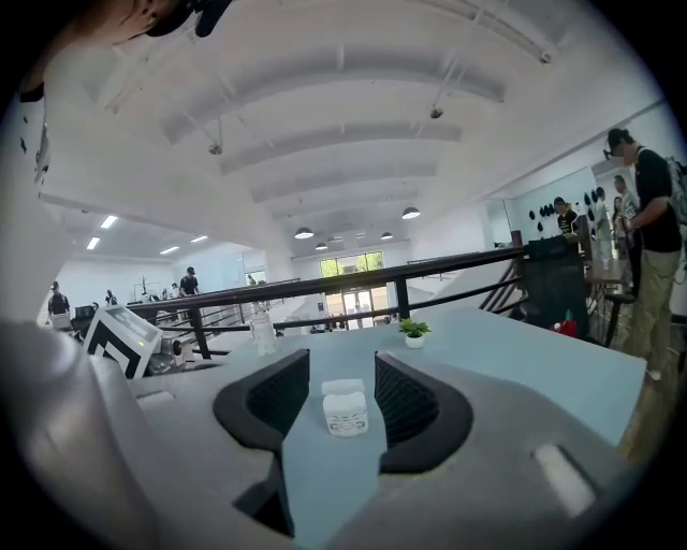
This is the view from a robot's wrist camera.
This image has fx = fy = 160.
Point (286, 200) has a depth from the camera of 4.56 m.
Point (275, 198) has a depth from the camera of 4.32 m.
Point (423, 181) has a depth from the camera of 4.16 m.
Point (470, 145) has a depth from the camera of 2.40 m.
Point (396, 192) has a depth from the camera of 4.72 m.
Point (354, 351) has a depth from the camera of 0.54 m.
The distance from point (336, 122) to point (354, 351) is 3.58 m.
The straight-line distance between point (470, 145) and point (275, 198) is 5.09 m.
